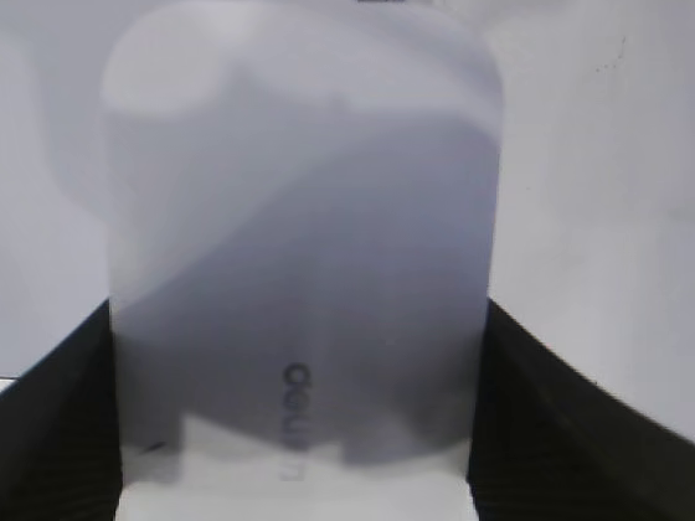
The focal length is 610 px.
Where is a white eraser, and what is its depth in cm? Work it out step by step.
Position in the image: (298, 211)
Edge pixels: (109, 259), (489, 259)
Size in the image = 489 - 109 = 380 px
Actual size ≈ 6.7 cm
Distance from the camera = focal length × actual size / size in the image = 610 × 6.7 / 380 = 10.8 cm
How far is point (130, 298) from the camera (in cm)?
10.8
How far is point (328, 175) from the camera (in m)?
0.105
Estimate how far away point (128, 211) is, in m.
0.107
